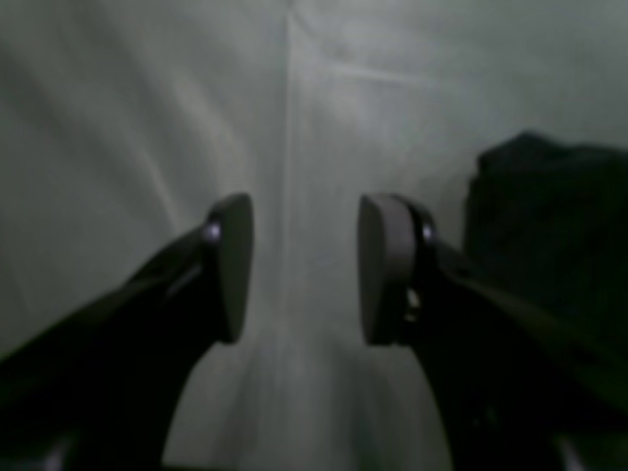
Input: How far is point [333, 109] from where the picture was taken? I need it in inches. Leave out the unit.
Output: 7.6
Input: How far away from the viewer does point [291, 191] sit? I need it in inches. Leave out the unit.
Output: 7.4
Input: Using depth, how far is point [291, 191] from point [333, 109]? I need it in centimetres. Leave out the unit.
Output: 5.1
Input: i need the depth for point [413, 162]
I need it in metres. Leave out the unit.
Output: 0.189
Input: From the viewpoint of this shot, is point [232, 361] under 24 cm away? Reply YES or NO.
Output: YES.
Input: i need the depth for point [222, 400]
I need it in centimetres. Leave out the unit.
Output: 17.6
